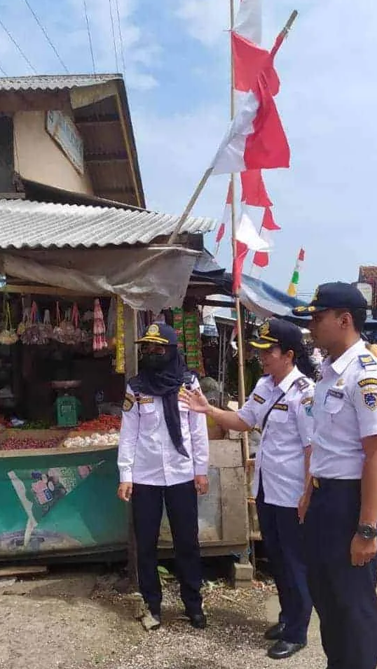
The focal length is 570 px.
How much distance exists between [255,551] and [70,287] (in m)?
2.83

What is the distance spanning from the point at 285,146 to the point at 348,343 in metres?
2.04

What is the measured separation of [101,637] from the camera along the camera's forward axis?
376 centimetres

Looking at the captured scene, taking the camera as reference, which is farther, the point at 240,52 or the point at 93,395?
the point at 93,395

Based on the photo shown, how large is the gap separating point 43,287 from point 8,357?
308cm

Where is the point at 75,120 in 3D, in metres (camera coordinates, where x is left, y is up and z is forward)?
(2.21, 4.19, 11.61)

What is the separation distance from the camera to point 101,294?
496 centimetres

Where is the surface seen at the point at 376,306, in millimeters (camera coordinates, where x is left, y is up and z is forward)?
(-8641, 1254, 26099)

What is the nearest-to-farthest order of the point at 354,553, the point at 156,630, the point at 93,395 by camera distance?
1. the point at 354,553
2. the point at 156,630
3. the point at 93,395

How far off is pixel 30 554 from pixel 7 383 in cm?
389

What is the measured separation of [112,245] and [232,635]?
300cm

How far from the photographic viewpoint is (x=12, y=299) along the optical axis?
8104mm

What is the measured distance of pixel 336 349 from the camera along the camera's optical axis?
111 inches

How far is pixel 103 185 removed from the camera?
14.2 m

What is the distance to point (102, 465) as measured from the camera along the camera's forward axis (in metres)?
4.89

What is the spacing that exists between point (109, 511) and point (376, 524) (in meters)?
2.88

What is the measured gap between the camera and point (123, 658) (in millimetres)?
3480

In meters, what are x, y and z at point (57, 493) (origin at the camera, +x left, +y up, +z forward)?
(1.14, -1.38, 4.87)

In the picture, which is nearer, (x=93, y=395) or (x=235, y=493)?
(x=235, y=493)

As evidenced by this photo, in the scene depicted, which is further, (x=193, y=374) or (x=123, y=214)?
(x=123, y=214)

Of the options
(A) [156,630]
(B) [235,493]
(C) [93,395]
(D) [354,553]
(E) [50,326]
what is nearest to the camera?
(D) [354,553]

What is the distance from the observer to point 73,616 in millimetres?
4064

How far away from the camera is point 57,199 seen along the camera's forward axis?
29.0ft
